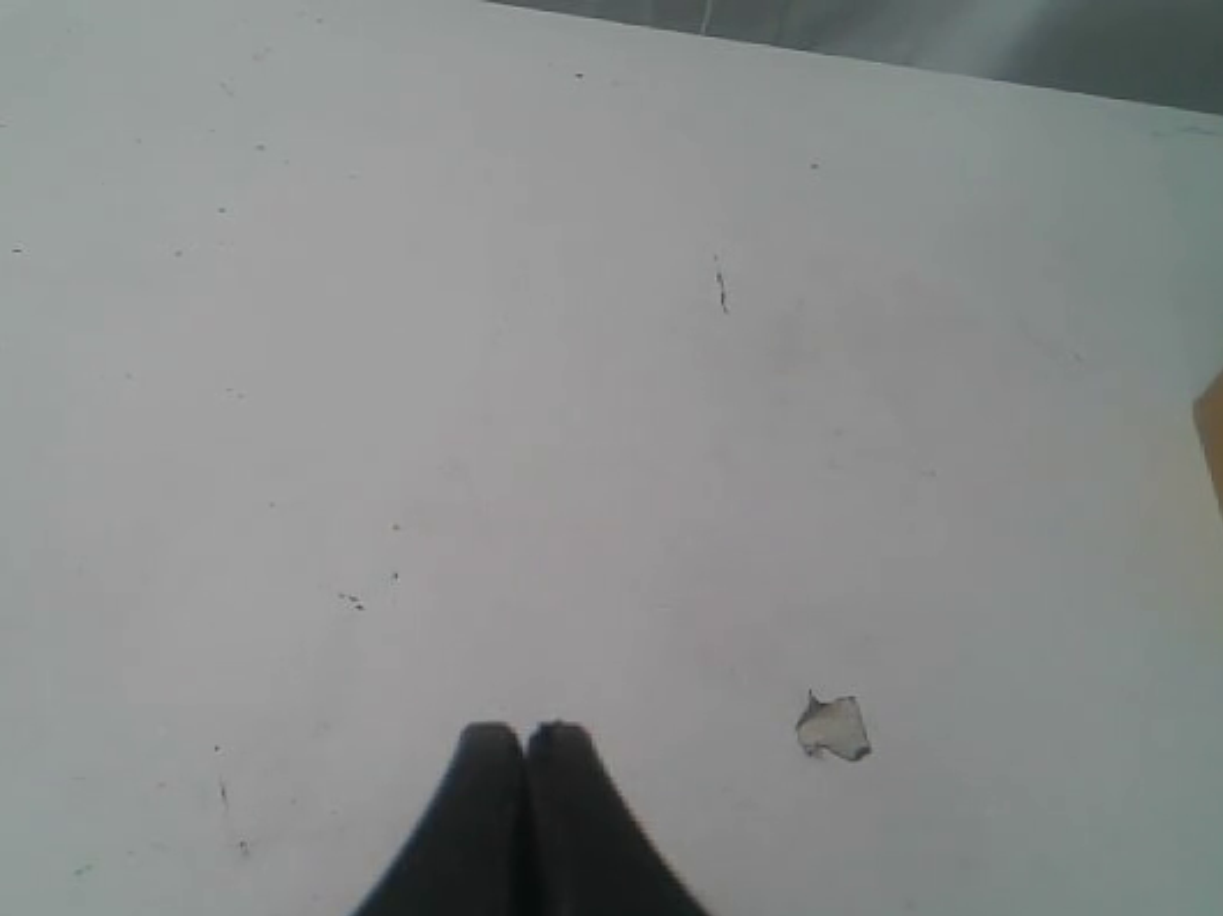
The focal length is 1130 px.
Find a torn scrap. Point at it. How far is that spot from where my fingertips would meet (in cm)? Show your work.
Where the fingertips would meet: pixel (522, 807), depth ≈ 12.0 cm
Torn scrap: pixel (833, 727), depth ≈ 30.6 cm
Forward = object depth − fingertip depth = 30.6 − 12.0 = 18.6 cm
Right of the fingertips ≈ 8.6 cm
Down from the fingertips ≈ 2.8 cm
Total distance = √(forward² + right² + down²) = √(18.6² + 8.6² + 2.8²) = 20.7 cm
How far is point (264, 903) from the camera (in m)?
0.250
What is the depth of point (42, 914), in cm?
24.2
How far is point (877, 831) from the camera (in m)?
0.285
